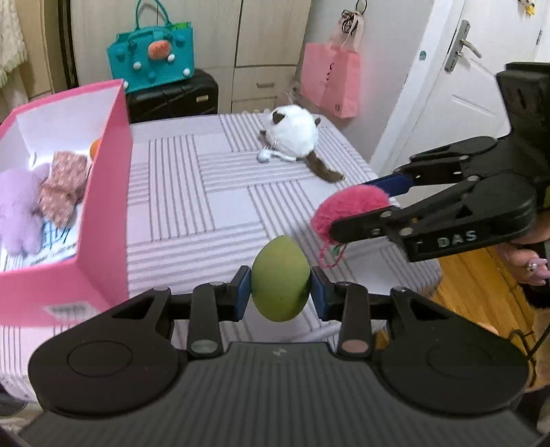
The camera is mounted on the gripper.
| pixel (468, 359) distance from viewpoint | 42mm |
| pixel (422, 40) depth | 545mm |
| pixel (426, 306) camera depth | 74mm |
